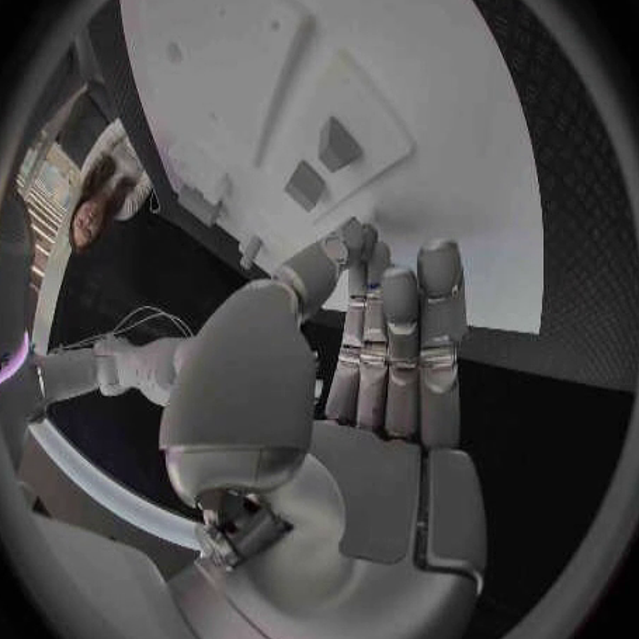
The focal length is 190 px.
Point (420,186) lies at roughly 8.6 centimeters from the camera.
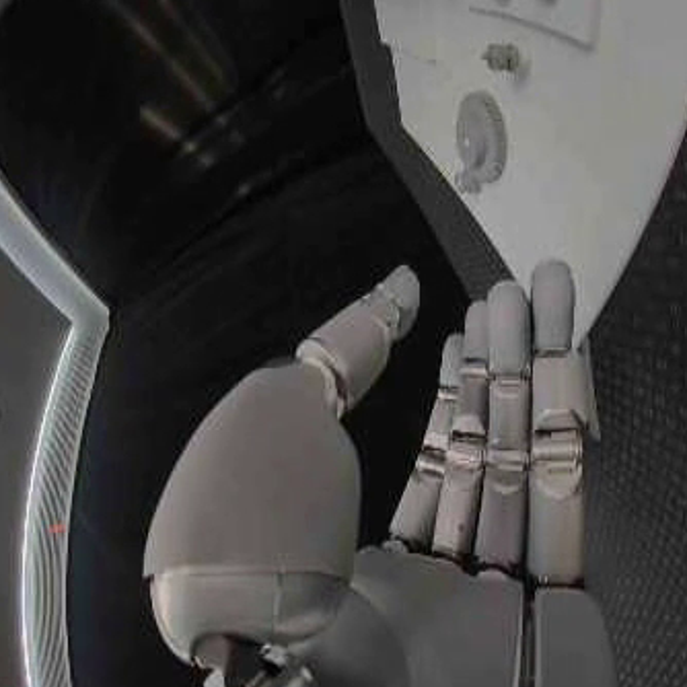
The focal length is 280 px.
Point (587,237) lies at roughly 12.3 centimeters from the camera.
